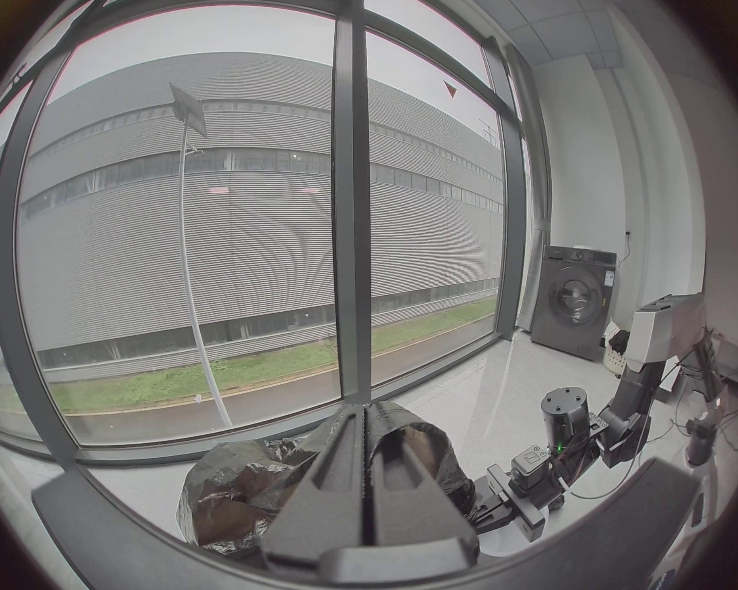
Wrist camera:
[INFO] the point at (546,374) depth (from camera) (centimetres): 107
[INFO] depth at the point at (454,311) (centimetres): 126
[INFO] the point at (439,349) z distance from camera (centimetres): 127
